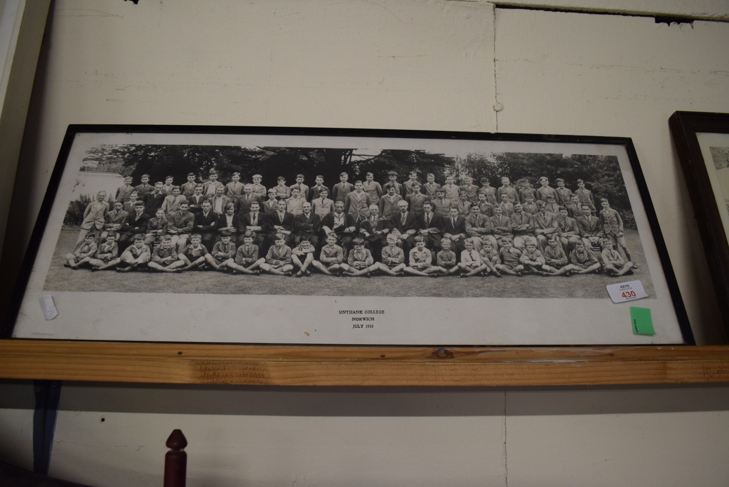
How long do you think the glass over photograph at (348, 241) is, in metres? Around 0.740 m, longest side.
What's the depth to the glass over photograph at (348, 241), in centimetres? Approximately 55.6 cm.
